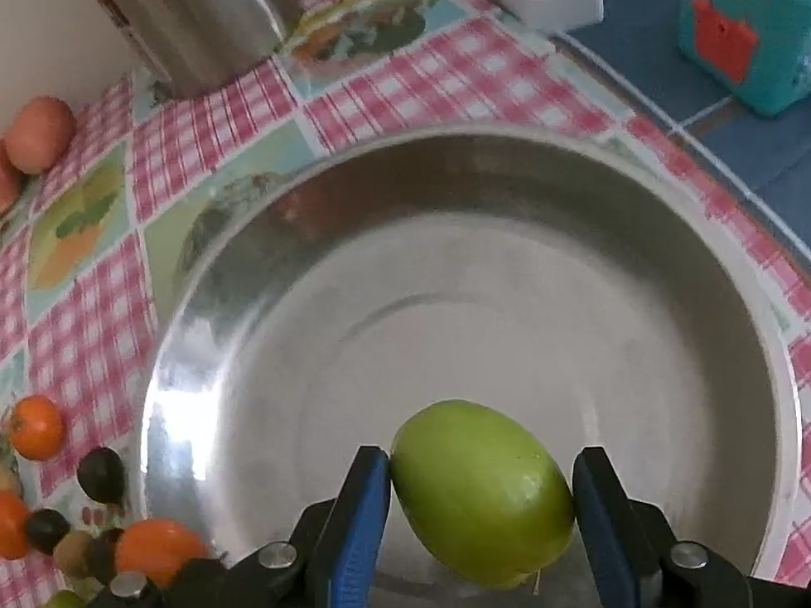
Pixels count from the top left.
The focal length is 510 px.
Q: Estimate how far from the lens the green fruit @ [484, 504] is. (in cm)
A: 11 cm
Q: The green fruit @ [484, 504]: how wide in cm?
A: 5 cm
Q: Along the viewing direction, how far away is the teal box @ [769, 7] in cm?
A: 15 cm
